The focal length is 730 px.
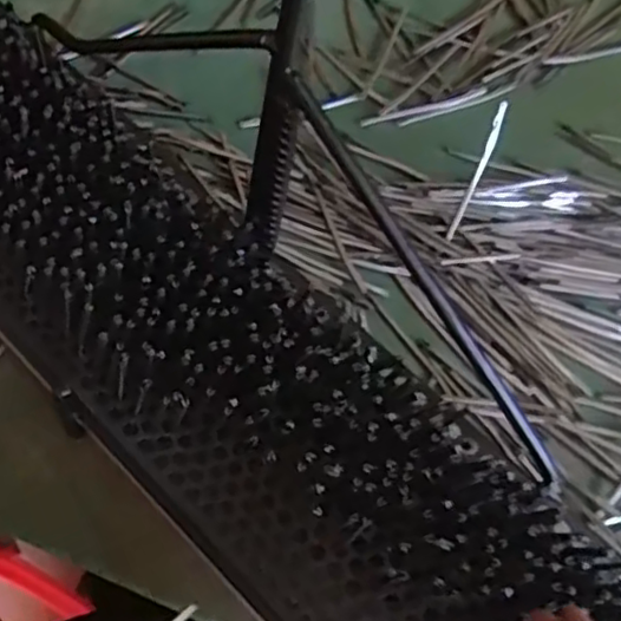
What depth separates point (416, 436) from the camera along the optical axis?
0.35 metres

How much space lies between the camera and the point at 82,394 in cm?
37.5

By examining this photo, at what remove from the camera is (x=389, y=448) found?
1.140ft

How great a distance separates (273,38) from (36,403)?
270mm

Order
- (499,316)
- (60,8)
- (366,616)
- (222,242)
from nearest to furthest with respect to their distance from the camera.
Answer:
(366,616) → (222,242) → (499,316) → (60,8)

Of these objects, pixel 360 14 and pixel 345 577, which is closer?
pixel 345 577

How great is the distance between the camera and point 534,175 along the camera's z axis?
0.58 m

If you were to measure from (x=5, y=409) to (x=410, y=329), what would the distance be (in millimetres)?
277

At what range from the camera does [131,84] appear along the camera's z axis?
57.1 centimetres

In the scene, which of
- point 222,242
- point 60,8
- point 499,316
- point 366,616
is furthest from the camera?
point 60,8

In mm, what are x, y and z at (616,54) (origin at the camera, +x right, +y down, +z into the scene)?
(246, -207, 656)

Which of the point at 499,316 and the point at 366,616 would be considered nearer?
the point at 366,616

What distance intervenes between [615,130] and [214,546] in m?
0.47

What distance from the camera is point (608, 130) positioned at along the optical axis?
0.63 metres

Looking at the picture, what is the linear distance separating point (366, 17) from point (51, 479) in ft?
1.52

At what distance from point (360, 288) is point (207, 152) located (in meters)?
0.16

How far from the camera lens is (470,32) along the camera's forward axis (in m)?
0.64

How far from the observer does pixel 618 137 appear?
625 millimetres

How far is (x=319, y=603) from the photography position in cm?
34.9

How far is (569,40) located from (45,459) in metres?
0.54

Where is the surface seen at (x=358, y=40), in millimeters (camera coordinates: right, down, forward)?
(36, -222, 634)

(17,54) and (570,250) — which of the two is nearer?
(17,54)

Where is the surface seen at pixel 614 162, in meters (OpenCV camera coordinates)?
(0.231, -0.113, 0.615)
